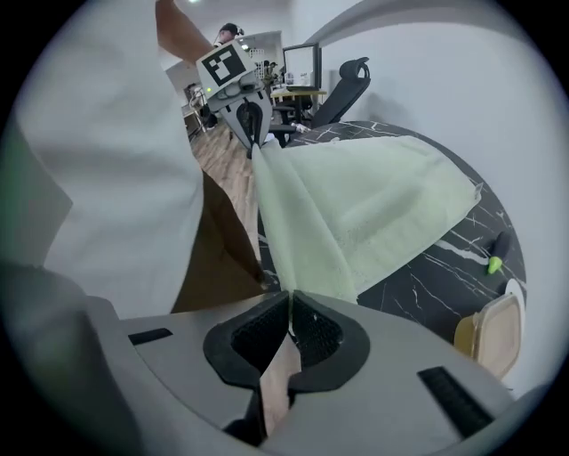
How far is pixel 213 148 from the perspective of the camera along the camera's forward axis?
2.194m

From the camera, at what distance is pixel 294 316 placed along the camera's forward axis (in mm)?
98

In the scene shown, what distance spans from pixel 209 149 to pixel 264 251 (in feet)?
9.931

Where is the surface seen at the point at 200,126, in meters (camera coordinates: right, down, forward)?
(-2.762, -3.086, 3.126)

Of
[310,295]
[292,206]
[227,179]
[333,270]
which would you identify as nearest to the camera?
[310,295]

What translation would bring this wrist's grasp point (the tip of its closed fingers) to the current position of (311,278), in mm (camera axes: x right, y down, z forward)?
(29, -1, 23)

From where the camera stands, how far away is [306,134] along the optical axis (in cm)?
35.4

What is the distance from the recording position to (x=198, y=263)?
0.485ft

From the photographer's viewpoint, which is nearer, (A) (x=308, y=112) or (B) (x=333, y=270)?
(B) (x=333, y=270)

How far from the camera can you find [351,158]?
0.747 feet

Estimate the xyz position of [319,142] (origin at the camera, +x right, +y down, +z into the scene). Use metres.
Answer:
(0.079, -0.224, 0.316)

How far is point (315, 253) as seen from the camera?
13.9 centimetres

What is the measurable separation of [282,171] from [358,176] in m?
0.124

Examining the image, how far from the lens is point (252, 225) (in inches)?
42.84

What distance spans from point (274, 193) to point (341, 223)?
91mm

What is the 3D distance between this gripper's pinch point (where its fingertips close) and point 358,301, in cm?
9.0

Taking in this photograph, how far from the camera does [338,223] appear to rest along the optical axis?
6.10 inches

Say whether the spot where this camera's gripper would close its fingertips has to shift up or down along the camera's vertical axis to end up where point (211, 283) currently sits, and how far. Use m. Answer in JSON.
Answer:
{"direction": "down", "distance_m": 0.025}

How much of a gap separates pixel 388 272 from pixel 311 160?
20.4cm

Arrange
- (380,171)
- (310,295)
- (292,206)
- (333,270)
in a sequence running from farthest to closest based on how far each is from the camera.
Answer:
1. (380,171)
2. (292,206)
3. (333,270)
4. (310,295)

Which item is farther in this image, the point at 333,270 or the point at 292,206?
the point at 292,206

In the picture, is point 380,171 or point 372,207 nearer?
point 372,207

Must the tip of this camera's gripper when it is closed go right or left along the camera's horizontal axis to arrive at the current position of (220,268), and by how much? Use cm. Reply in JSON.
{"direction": "left", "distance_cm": 10.2}

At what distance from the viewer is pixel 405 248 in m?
0.147

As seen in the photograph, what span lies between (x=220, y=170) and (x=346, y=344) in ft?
6.766

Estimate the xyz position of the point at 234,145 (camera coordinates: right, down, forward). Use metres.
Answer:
(-0.987, -1.441, 2.074)

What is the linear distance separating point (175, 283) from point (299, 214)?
0.155 m
